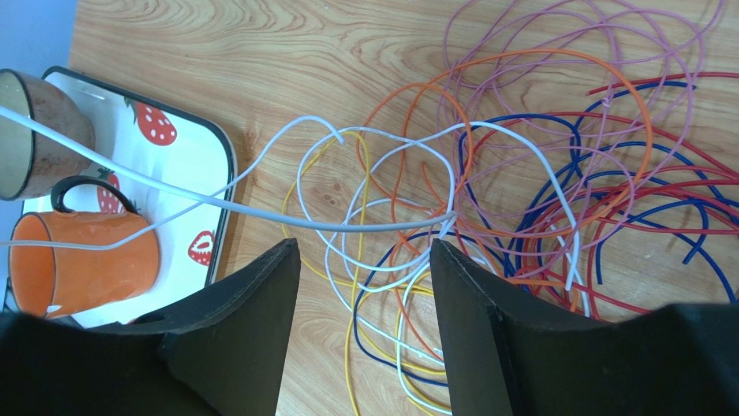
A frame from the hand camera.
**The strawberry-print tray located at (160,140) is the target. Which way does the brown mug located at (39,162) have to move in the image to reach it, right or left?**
Right

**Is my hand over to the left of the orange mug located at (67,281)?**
Nope

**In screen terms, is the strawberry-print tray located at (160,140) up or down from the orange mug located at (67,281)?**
Up

